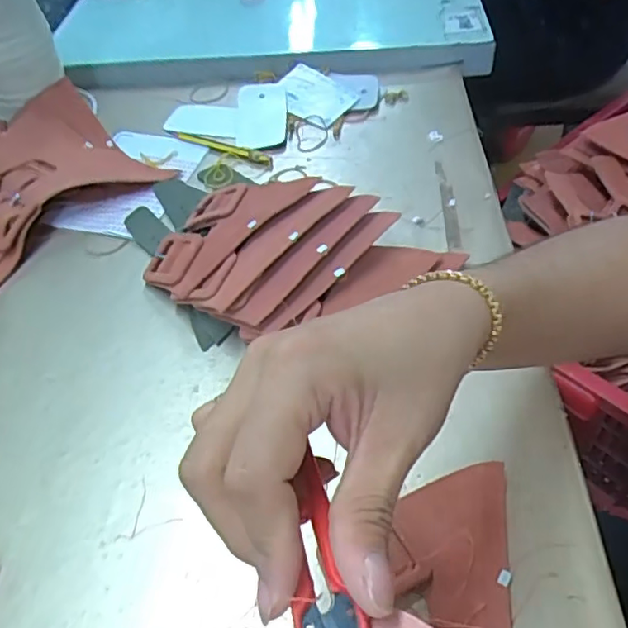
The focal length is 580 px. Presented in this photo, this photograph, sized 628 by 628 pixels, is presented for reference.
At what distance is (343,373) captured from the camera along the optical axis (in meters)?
0.184

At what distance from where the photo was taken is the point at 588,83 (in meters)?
0.939

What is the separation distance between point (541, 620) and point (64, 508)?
0.912 ft

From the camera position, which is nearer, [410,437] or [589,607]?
[410,437]

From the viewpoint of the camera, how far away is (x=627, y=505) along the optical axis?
2.202 feet

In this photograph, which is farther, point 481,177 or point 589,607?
point 481,177

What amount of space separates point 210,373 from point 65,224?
0.751 feet

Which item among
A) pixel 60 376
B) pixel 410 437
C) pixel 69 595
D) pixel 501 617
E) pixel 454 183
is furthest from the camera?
pixel 454 183

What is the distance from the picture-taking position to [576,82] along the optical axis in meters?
0.924

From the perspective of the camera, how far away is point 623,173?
2.128 feet

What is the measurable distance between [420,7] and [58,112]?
47.7 centimetres

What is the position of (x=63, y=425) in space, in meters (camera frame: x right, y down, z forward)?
(-0.170, 0.076, 0.396)

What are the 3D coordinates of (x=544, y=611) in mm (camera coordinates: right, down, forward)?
(118, 151, 298)

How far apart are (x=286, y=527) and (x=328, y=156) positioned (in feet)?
1.478

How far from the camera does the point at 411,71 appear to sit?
0.653 metres

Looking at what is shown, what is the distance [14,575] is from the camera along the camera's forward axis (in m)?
0.336

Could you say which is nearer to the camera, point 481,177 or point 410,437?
point 410,437

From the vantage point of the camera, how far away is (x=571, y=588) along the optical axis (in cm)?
30.5

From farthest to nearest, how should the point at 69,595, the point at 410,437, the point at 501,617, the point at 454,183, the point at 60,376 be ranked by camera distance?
the point at 454,183 → the point at 60,376 → the point at 69,595 → the point at 501,617 → the point at 410,437

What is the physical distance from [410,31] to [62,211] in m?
0.521

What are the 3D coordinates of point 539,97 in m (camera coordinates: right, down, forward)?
(0.364, -0.350, 0.945)

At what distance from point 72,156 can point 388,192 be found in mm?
311

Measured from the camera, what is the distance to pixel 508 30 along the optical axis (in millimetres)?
819
